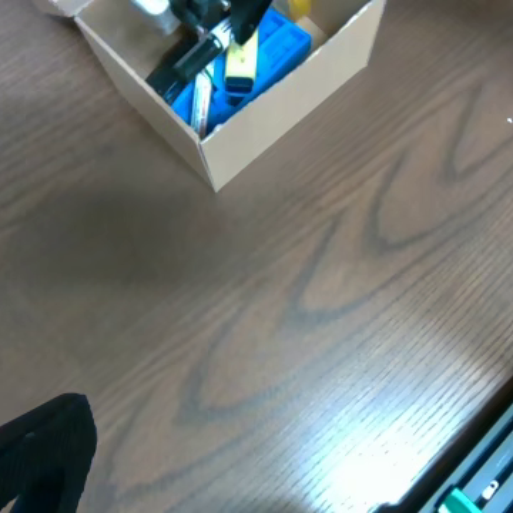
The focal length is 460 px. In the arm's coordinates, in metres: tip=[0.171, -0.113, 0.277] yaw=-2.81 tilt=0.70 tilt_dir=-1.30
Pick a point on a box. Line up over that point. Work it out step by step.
Box: pixel (287, 106)
Going straight down, the gripper lands at: (281, 384)
Gap right in the image: about 0.000 m
Gap up in the image: about 0.215 m
Image right, in the arm's axes = (cos(yaw), sin(yaw)) = (cos(-2.81), sin(-2.81)) = (-0.946, -0.326)
Image up, in the arm's axes = (-sin(yaw), cos(yaw)) = (0.326, -0.946)
Move = gap right * image right + gap up * image up = 0.000 * (-0.946, -0.326) + 0.215 * (0.326, -0.946) = (0.070, -0.203) m
New position = tip + move = (0.171, -0.113) + (0.070, -0.203) = (0.241, -0.316) m
Length of the move = sqrt(0.070^2 + (-0.203)^2) = 0.215 m
Already lined up (within 0.02 m)? 0.215 >= 0.02, so no
